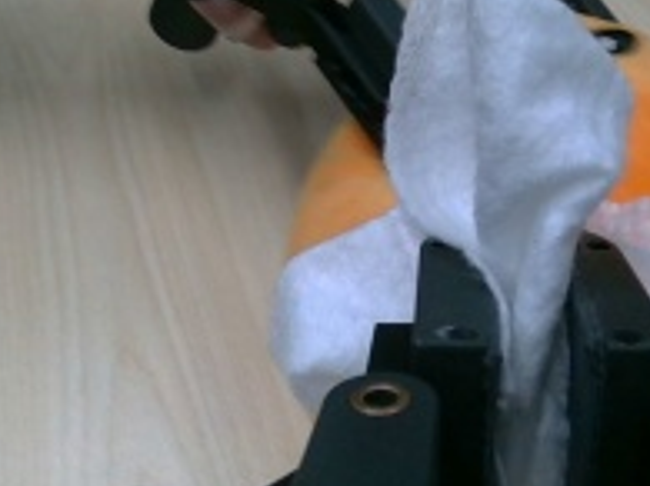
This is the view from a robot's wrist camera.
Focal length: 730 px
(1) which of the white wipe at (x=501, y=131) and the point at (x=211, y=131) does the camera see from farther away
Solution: point at (x=211, y=131)
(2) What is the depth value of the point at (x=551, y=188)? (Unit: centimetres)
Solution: 7.8
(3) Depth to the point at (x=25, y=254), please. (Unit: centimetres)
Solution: 24.2
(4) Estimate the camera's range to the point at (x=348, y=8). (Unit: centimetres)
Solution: 14.4
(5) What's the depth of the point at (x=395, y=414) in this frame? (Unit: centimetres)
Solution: 6.6
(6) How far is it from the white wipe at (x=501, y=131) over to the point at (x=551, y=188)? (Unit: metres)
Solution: 0.009
